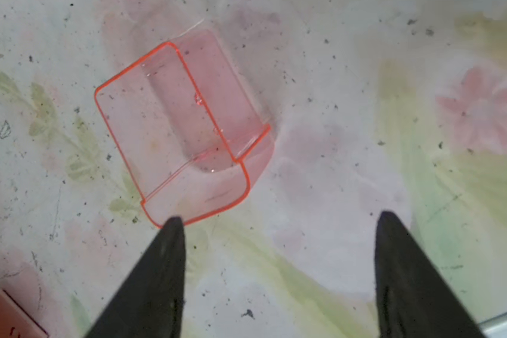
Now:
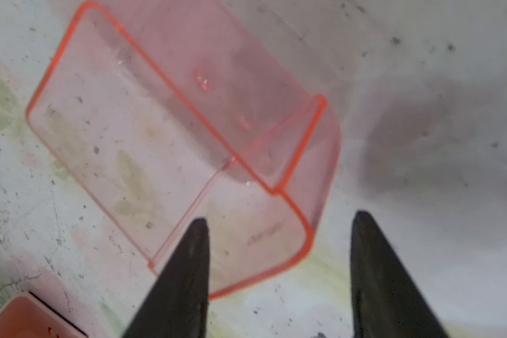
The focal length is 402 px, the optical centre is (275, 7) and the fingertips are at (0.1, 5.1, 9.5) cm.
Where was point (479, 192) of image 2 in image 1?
[349, 194]
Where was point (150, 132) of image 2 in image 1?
[153, 145]
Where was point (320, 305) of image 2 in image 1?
[251, 284]
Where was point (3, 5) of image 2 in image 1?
[70, 47]
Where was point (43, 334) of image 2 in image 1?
[3, 335]
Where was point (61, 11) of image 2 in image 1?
[112, 56]
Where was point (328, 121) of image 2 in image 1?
[268, 140]
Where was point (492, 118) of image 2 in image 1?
[355, 148]
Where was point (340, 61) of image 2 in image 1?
[280, 107]
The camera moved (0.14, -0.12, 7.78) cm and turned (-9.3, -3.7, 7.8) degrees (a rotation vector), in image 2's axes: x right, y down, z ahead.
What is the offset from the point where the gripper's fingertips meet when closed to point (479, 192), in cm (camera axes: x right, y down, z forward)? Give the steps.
In image 1: (349, 194)
Lens distortion: small
Corrected for the turn = (349, 194) rotated by (9.3, 3.7, -7.8) degrees = (391, 109)
Parallax in x = 391 - 479 = -88 px
Pixels from centre = 391 - 275 = 116 px
Depth = (focal length * move right - pixels from centre * move ahead) / parallax = (402 * 0.14 - 116 * 7.78) / (-88) = (56.28 - 902.48) / (-88) = -846.2 / (-88) = 9.6 cm
Right of the camera: about 4.9 cm
Down from the camera: about 4.1 cm
From the fingertips = (right, down, depth) - fingertips = (4.9, 4.1, 9.6) - (0.1, 5.1, 9.5) = (4.8, -1.0, 0.1) cm
Between the fingers? maybe
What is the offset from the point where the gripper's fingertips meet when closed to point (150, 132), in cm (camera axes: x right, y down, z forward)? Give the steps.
In image 1: (153, 145)
Lens distortion: small
Corrected for the turn = (153, 145) rotated by (9.3, 3.7, -7.8) degrees = (200, 86)
Parallax in x = 200 - 150 = 50 px
Pixels from centre = 200 - 275 = -75 px
Depth = (focal length * move right - pixels from centre * move ahead) / parallax = (402 * 0.14 - (-75) * 7.78) / 50 = (56.28 - (-583.5)) / 50 = 639.78 / 50 = 12.8 cm
Right of the camera: about -4.0 cm
Down from the camera: about 3.7 cm
From the fingertips = (right, down, depth) - fingertips = (-4.0, 3.7, 12.8) - (0.1, 5.1, 9.5) = (-4.1, -1.4, 3.3) cm
Between the fingers? no
